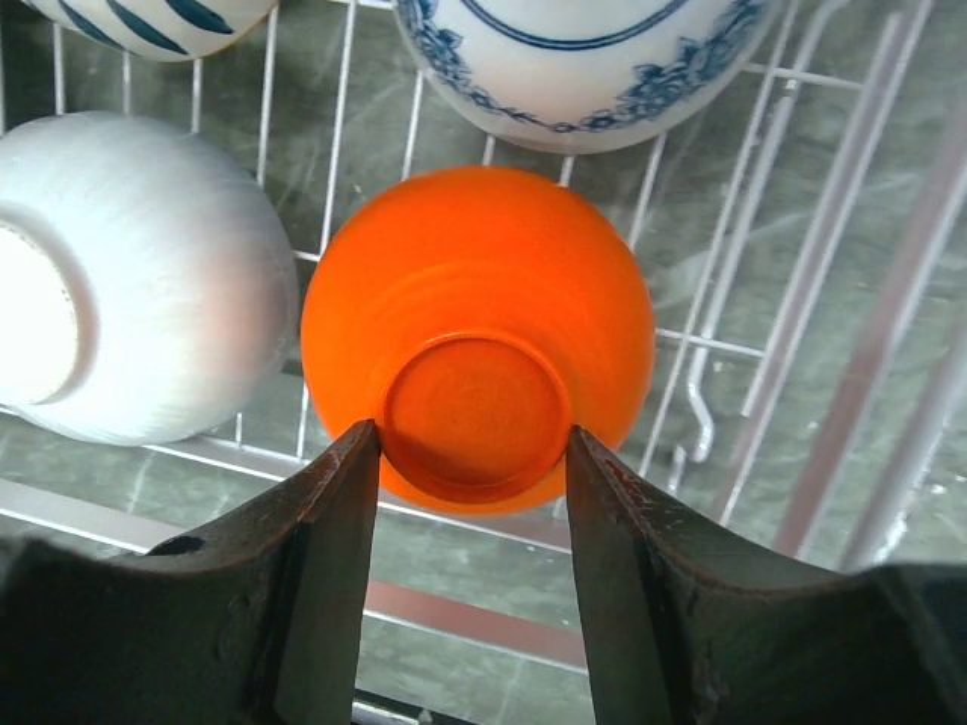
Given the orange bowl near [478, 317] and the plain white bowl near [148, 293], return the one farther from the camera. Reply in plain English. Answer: For the orange bowl near [478, 317] versus the plain white bowl near [148, 293], the deeper object is the plain white bowl.
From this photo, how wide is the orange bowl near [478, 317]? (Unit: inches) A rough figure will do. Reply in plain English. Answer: Side to side, the width of the orange bowl near [478, 317] is about 3 inches.
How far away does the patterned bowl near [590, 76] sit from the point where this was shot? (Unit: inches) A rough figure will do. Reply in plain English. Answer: The z-distance from the camera to the patterned bowl near [590, 76] is 6 inches.
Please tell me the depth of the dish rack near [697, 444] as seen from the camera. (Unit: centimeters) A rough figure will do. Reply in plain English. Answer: From the viewpoint of this photo, the dish rack near [697, 444] is 25 centimeters away.
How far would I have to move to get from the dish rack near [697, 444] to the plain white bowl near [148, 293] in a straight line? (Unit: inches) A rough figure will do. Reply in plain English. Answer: Going straight from the dish rack near [697, 444] to the plain white bowl near [148, 293] covers 8 inches.
